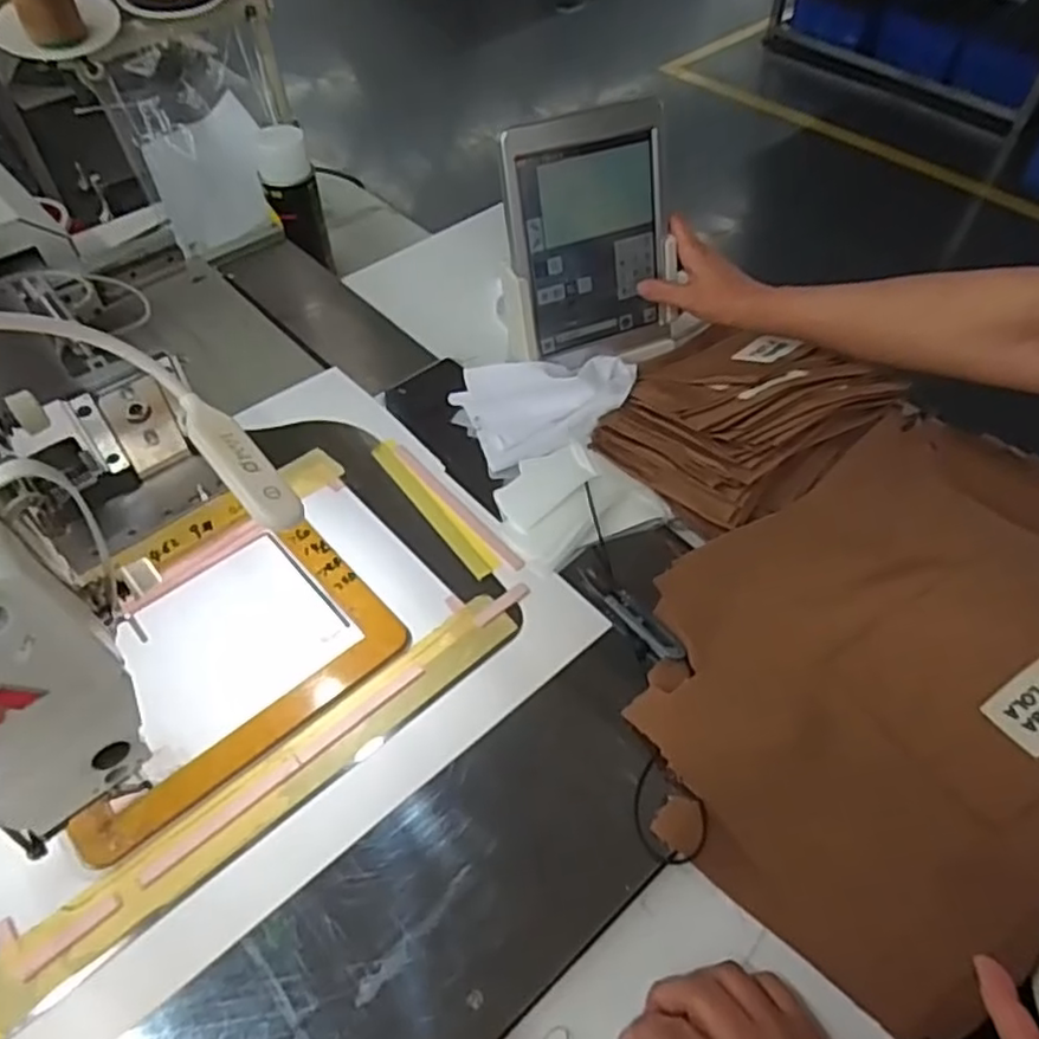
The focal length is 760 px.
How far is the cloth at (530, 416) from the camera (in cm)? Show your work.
Edge pixels: (470, 429), (632, 363)
Real size ~ 15.7 cm
Size in the image = sqrt((632 - 470)**2 + (429 - 363)**2) = 175 px
Distance = focal length * real size / size in the image = 760 * 15.7 / 175 = 68.2 cm
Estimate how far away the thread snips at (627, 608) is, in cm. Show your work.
Edge pixels: (582, 569), (680, 661)
Real size ~ 10.0 cm
Size in the image = sqrt((680 - 582)**2 + (661 - 569)**2) = 134 px
Distance = focal length * real size / size in the image = 760 * 10.0 / 134 = 56.7 cm
